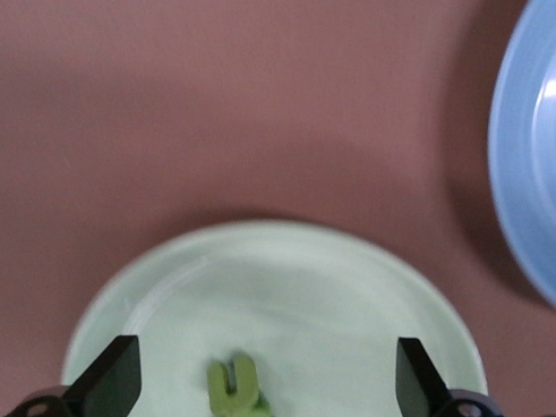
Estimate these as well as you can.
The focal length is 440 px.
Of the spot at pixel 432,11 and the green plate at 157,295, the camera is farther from the green plate at 157,295.
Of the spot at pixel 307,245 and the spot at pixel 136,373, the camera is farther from the spot at pixel 307,245.
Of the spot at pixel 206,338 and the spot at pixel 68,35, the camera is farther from the spot at pixel 206,338.
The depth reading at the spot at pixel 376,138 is 19.6 centimeters.
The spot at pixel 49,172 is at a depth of 20.9 centimeters.
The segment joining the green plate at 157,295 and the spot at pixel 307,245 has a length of 7.7 centimeters.
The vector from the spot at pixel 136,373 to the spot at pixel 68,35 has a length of 14.5 centimeters.
